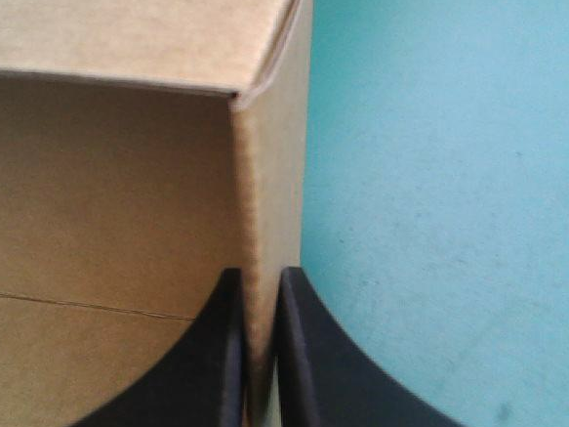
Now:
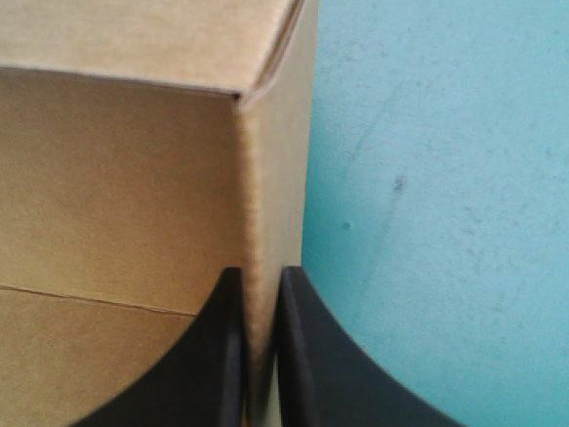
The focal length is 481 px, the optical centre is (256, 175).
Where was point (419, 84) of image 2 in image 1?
[532, 297]
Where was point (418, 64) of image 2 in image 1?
[532, 276]
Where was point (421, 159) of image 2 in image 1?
[531, 383]
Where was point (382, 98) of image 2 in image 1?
[490, 302]
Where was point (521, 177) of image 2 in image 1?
out of view
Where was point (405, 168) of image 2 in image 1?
[512, 389]
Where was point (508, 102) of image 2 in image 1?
out of view
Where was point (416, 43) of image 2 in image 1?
[531, 254]
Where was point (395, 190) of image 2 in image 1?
[498, 412]
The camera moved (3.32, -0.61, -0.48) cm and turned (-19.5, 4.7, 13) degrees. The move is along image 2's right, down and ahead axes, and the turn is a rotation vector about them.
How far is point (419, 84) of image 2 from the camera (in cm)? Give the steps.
Same point in image 1: (532, 297)
Lens distortion: small
Without the rotation = (532, 297) rotated by (19.5, -4.7, -13) degrees = (481, 73)
Shift in x = 481 - 419 = 62 px
Pixels from centre = 481 - 256 = 225 px
Depth = (focal length · move right - pixels from centre · move ahead) / shift = (481 · 3.32 - 225 · (-0.48)) / 62 = (1596.92 - (-108)) / 62 = 1704.92 / 62 = 27.5 cm
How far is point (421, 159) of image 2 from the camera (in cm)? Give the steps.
Same point in image 1: (531, 383)
Lens distortion: small
Without the rotation = (531, 383) rotated by (19.5, -4.7, -13) degrees = (484, 150)
Shift in x = 484 - 421 = 63 px
Pixels from centre = 484 - 256 = 228 px
Depth = (focal length · move right - pixels from centre · move ahead) / shift = (481 · 3.32 - 228 · (-0.48)) / 63 = (1596.92 - (-109.44)) / 63 = 1706.36 / 63 = 27.1 cm
